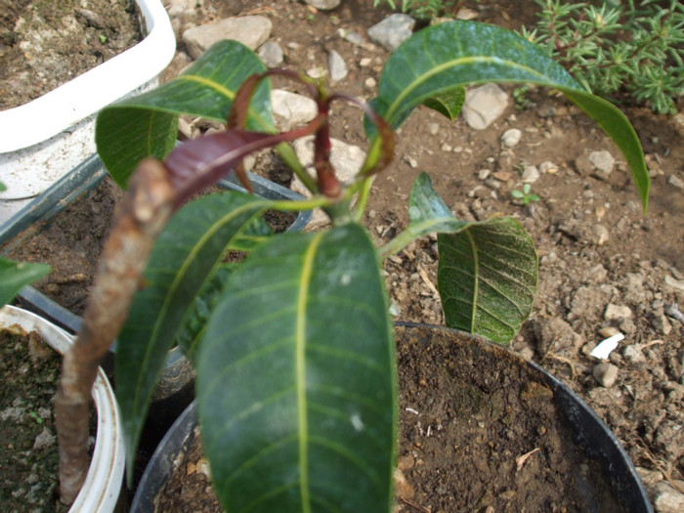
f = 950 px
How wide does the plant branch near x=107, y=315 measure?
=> 14 millimeters
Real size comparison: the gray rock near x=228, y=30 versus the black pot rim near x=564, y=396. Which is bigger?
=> the black pot rim
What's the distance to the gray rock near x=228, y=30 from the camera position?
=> 925 millimeters
